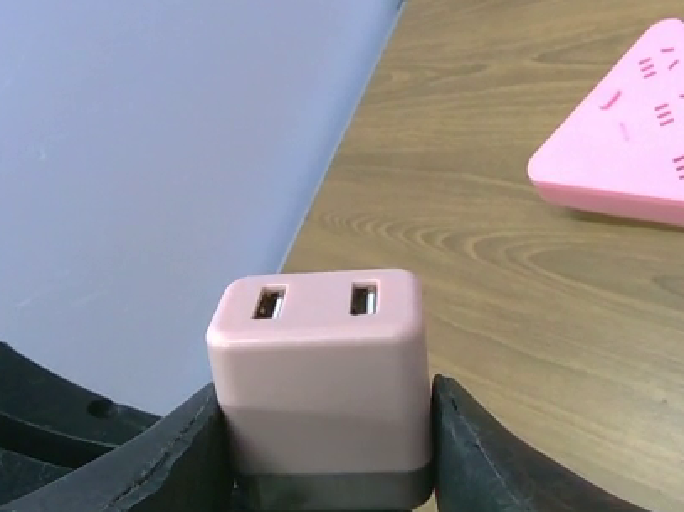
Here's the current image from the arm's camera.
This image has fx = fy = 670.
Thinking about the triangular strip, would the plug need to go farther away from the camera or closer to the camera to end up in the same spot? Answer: farther
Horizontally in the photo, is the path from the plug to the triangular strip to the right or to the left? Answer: right
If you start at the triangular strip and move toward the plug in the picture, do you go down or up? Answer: down
